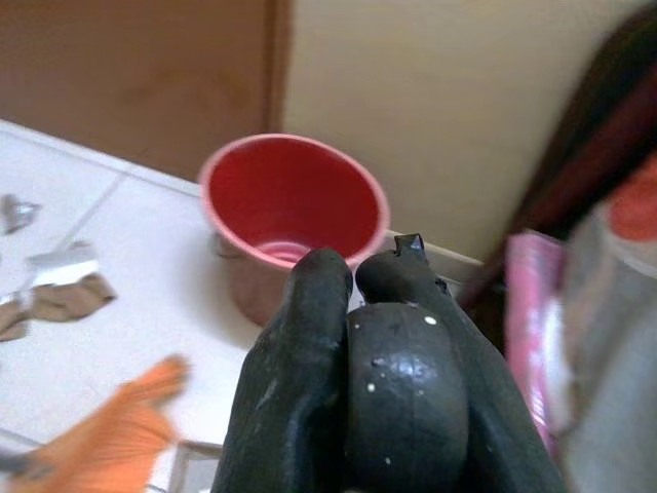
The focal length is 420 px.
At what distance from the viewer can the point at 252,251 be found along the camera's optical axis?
1.912 ft

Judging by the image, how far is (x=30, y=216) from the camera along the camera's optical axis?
849mm

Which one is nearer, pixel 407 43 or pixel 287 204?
pixel 407 43

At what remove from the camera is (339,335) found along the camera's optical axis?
0.063 m

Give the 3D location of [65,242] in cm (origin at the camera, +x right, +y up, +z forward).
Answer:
(-52.4, -0.2, 83.0)

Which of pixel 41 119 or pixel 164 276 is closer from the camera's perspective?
pixel 164 276

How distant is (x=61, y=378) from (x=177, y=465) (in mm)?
245

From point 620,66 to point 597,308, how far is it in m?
0.290

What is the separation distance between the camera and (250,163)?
0.742m

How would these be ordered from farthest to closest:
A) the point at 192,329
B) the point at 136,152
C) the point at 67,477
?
the point at 136,152
the point at 192,329
the point at 67,477

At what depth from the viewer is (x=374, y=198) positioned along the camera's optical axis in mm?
700

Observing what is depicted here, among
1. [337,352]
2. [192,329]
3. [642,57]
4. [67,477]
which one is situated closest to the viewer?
[337,352]

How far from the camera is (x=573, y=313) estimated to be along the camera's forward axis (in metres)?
0.486

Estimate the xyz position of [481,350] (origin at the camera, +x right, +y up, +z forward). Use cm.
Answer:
(2.4, -1.7, 6.6)

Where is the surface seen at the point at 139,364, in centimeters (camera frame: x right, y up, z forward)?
(-32.6, -21.1, 71.8)

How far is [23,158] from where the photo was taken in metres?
0.950

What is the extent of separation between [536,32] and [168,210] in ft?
2.484

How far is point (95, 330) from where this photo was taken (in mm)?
742

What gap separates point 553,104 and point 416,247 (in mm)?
621

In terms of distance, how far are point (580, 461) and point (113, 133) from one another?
39.29 inches

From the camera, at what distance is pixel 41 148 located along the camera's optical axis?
3.198 ft

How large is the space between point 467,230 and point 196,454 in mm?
631

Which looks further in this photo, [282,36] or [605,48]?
[282,36]
